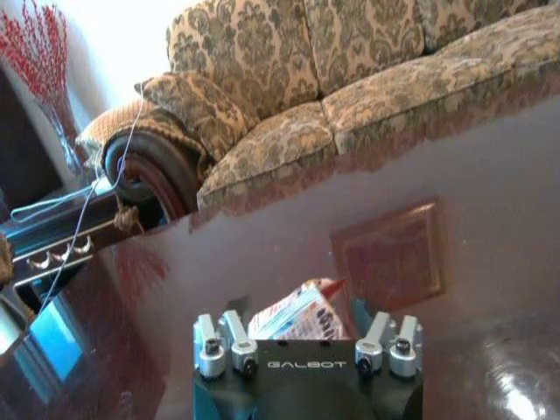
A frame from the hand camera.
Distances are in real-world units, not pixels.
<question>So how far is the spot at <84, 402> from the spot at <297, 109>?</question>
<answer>118.1 cm</answer>
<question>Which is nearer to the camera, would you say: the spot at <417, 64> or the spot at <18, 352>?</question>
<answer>the spot at <18, 352></answer>
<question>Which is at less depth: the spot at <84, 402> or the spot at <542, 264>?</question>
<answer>the spot at <542, 264></answer>
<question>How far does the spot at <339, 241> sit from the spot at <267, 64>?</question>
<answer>121.1 cm</answer>
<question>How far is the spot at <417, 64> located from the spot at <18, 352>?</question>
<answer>133.2 cm</answer>
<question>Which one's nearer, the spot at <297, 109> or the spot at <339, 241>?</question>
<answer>the spot at <339, 241></answer>
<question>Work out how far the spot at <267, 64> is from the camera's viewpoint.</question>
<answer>141.9 cm</answer>
